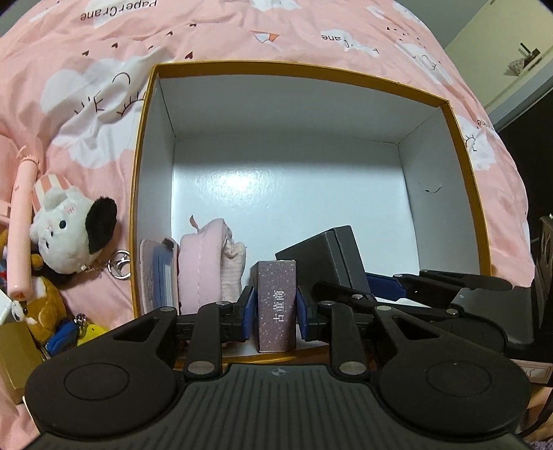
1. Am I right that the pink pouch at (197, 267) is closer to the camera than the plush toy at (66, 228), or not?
yep
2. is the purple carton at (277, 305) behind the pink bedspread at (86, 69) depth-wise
nope
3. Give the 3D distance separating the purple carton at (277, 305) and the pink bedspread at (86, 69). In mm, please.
approximately 357 millimeters
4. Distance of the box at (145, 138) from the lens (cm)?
approximately 15.5 centimeters
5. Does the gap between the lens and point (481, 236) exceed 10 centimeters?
yep
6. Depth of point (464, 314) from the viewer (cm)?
approximately 11.1 centimeters
